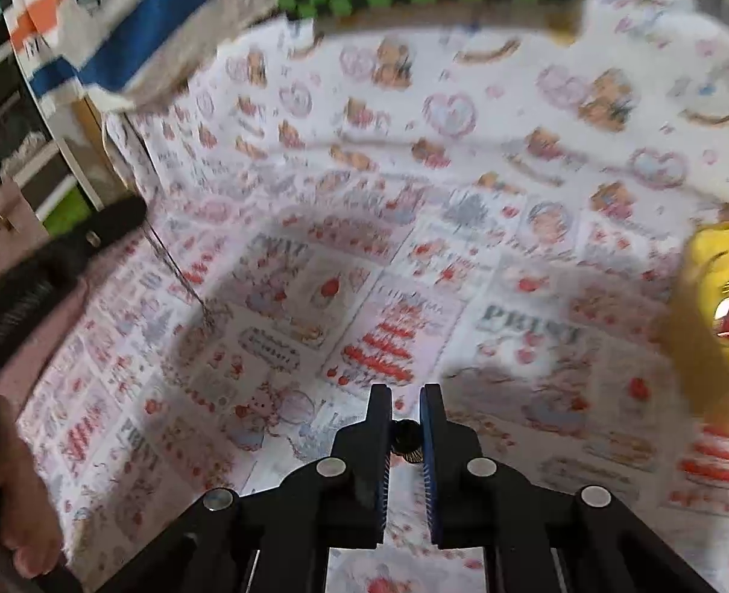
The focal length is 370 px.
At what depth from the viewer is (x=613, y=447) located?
4.78 inches

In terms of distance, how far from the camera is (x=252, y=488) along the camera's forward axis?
0.508 ft

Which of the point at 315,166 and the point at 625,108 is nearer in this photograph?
the point at 625,108

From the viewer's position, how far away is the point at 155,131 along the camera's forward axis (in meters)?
0.43

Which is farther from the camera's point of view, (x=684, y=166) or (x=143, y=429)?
(x=143, y=429)

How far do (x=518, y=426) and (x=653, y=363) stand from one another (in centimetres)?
7.8

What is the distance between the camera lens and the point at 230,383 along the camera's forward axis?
19.6 cm

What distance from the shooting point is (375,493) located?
2.94 inches

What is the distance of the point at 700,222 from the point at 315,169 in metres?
0.31

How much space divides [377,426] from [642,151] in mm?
199

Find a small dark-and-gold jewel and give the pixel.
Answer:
(405, 437)

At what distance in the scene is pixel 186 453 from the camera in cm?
17.5

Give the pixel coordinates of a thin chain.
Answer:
(182, 279)

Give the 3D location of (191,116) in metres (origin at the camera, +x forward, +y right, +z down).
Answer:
(0.359, -0.205, -0.205)

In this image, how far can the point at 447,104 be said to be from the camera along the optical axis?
20.6 cm

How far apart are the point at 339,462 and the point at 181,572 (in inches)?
1.79

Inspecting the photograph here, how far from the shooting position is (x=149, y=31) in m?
0.24

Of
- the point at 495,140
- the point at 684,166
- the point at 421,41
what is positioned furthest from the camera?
the point at 495,140

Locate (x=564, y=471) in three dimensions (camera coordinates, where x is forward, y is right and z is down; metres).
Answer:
(0.123, 0.080, 0.072)
